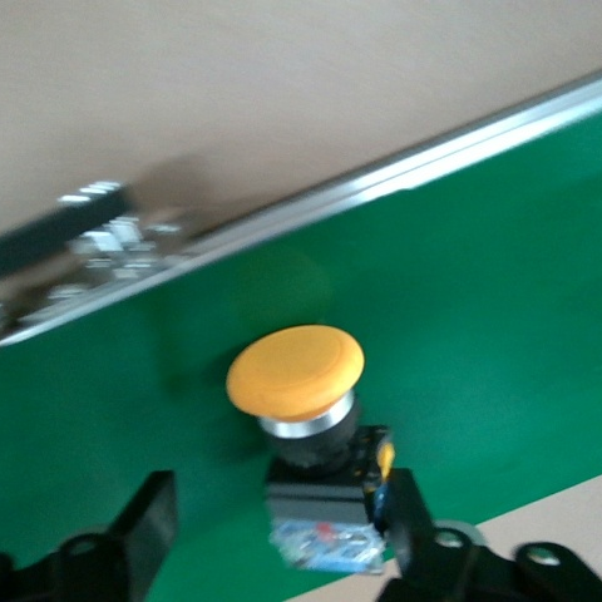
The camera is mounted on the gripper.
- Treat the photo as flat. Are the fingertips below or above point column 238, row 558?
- above
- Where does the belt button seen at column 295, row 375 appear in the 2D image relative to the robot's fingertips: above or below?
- above
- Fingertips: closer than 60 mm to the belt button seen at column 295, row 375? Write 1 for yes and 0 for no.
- 1
